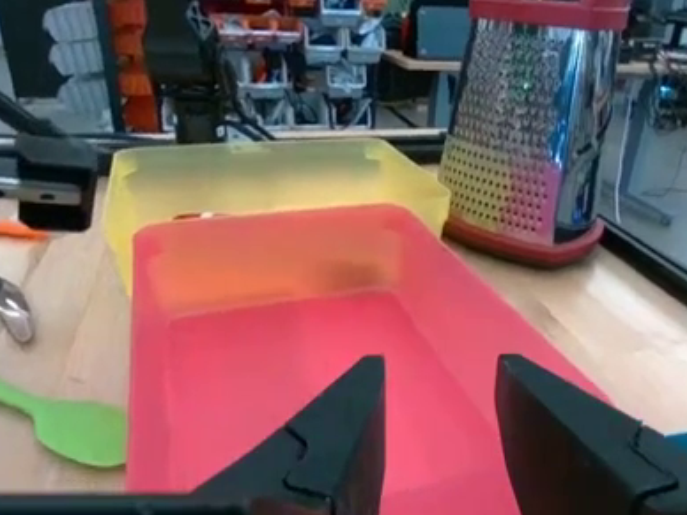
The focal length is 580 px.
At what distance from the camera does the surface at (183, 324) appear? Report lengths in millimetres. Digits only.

403

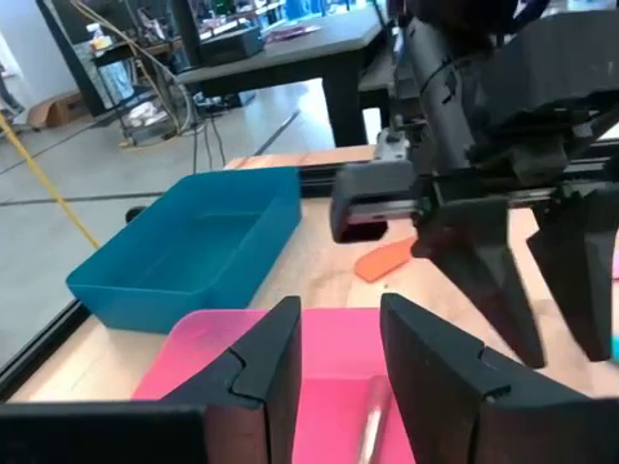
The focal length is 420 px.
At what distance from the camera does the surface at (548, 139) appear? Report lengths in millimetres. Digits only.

193

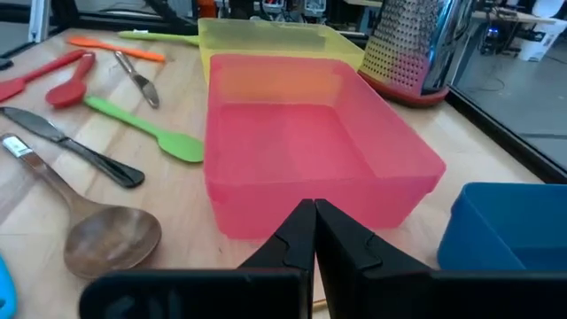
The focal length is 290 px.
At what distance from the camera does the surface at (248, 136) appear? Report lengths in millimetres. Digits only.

353

